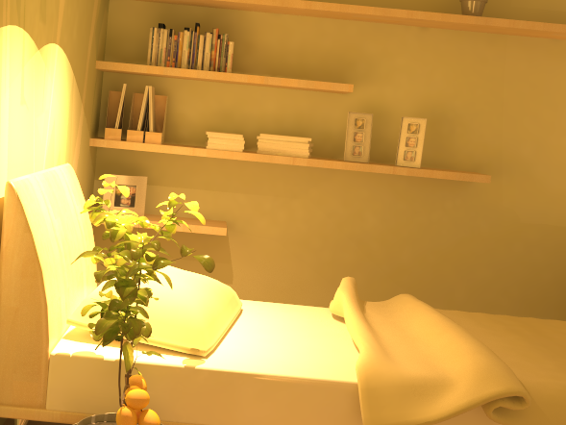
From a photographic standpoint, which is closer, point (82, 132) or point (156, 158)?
point (82, 132)

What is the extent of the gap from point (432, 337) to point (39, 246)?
138 centimetres

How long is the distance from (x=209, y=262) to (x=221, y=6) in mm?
2807

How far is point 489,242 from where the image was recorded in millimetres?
4857

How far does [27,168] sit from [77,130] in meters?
1.02

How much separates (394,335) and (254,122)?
74.9 inches

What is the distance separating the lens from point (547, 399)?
8.64 feet

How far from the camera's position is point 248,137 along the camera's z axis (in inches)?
185

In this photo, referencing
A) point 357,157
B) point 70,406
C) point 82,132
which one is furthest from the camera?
point 357,157

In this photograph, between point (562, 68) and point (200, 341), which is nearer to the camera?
point (200, 341)

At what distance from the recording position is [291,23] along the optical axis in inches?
183

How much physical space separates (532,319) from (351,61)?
5.77ft

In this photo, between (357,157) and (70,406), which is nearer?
(70,406)

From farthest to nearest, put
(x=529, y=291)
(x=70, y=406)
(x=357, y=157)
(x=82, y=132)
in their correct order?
1. (x=529, y=291)
2. (x=357, y=157)
3. (x=82, y=132)
4. (x=70, y=406)

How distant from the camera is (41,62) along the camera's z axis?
299 cm

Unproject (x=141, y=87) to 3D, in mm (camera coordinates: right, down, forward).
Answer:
(-775, -689, 4619)

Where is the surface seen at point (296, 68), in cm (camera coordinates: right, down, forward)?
(7, -79, 467)

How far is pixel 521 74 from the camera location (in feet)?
15.6

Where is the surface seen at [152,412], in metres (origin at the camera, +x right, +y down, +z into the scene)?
(-0.35, 0.53, 2.26)

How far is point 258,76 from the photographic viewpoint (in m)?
4.36

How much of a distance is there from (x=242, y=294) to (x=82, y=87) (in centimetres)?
153

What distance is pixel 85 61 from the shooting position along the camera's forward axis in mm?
3942

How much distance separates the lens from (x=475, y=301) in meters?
4.89
